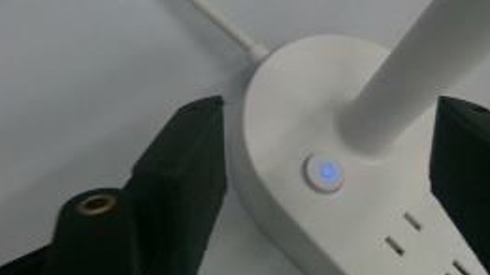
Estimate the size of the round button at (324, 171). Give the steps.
Actual size ≈ 1.5 cm
Edge pixels: (324, 153), (324, 193)
Size in the image = 193 − 153 = 40 px
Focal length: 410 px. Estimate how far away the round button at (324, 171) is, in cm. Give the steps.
Depth = focal length × actual size / size in the image = 410 × 1.5 / 40 = 15.4 cm
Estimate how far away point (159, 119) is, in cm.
17.9
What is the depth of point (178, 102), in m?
0.185
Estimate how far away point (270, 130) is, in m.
0.157
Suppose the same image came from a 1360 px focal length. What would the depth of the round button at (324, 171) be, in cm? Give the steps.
Depth = focal length × actual size / size in the image = 1360 × 1.5 / 40 = 51.0 cm
